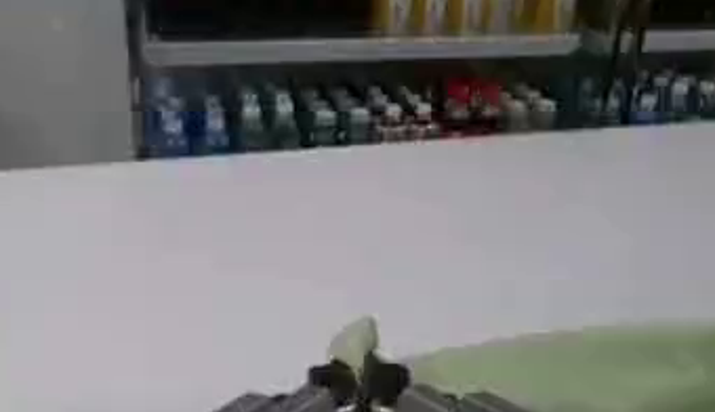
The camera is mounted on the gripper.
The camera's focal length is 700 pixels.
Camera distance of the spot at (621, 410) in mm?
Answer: 319 mm
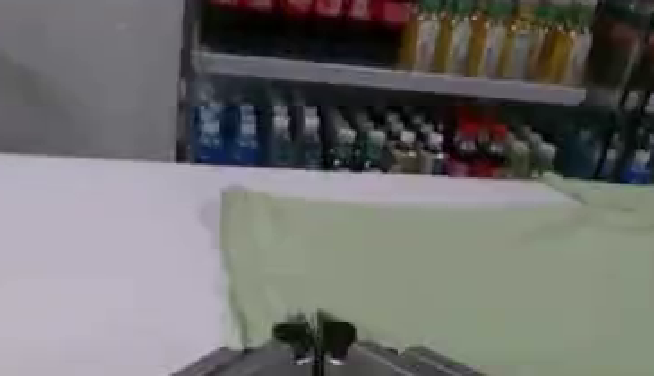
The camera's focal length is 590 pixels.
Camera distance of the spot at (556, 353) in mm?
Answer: 342 mm
